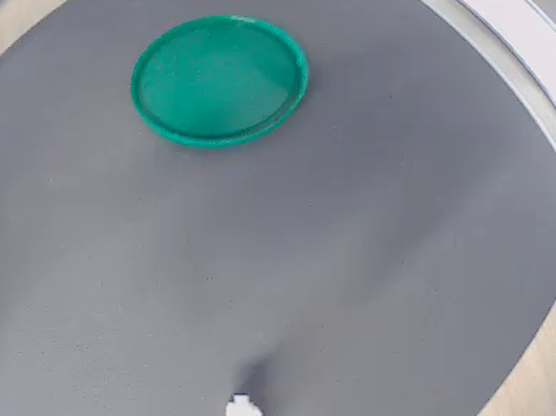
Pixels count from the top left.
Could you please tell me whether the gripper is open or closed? I'm sorry, but it isn't clear, as only a small white tip shows at the bottom edge.
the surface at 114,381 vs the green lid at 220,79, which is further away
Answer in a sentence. The green lid at 220,79 is farther.
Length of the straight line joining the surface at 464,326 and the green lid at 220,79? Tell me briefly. Around 0.165 metres, point to point.
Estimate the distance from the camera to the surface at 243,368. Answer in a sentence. The camera is 0.148 metres from the surface at 243,368.
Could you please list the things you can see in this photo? Green round lid, grey round surface, white tip
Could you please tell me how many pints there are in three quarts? There are six pints in three quarts.
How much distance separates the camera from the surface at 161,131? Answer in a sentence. The surface at 161,131 sits about 0.165 metres away.
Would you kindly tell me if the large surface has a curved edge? Yes, it does.
